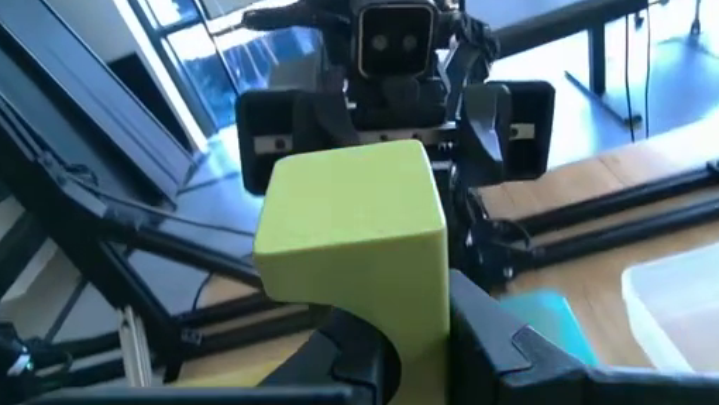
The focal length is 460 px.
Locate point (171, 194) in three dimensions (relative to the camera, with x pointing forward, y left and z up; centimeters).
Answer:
(300.9, 123.7, 5.5)

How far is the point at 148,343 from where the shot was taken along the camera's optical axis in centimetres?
54.3

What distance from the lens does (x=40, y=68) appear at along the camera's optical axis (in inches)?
95.34

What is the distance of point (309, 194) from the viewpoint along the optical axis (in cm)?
8.7

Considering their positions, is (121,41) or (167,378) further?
(121,41)

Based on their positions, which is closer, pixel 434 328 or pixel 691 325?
pixel 434 328

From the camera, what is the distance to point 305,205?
0.277 ft

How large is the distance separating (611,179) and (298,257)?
0.634 m

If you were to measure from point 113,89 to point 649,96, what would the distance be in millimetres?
3123

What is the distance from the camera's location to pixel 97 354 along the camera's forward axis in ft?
2.065

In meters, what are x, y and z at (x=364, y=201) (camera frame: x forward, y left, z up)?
(0.083, -0.001, 0.000)

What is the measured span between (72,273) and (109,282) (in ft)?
8.707

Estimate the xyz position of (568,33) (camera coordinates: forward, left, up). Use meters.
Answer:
(0.803, -0.367, 0.296)

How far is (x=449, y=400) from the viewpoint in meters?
0.077

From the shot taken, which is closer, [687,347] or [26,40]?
[687,347]

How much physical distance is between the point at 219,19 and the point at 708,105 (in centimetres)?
281.1

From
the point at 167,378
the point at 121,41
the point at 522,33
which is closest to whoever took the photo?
the point at 167,378

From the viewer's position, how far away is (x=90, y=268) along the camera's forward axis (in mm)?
483

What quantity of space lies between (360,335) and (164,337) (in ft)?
1.791

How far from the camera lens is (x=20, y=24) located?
2449 millimetres

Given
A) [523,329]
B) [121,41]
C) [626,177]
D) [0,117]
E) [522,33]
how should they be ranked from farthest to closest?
[121,41], [522,33], [626,177], [0,117], [523,329]

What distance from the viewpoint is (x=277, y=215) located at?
0.274 feet

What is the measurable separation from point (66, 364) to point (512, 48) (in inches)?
33.26
